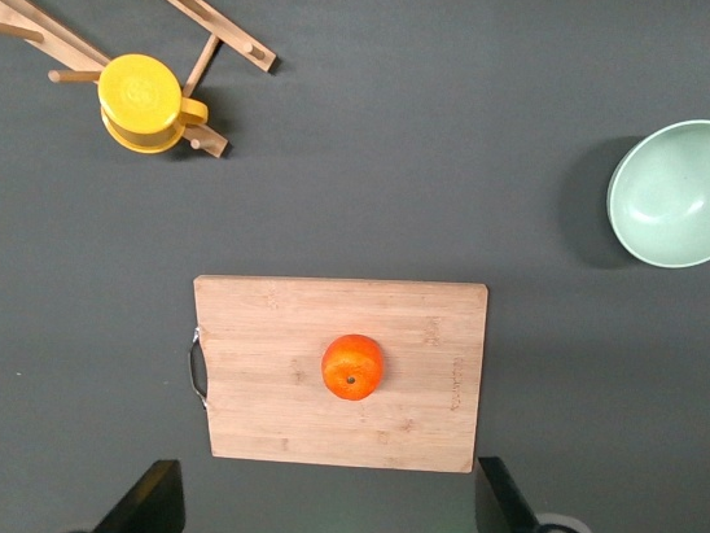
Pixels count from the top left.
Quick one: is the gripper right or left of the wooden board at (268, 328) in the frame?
Right
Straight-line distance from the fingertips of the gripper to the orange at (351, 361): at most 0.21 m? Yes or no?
No
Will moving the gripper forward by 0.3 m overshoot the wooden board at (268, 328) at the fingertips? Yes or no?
No
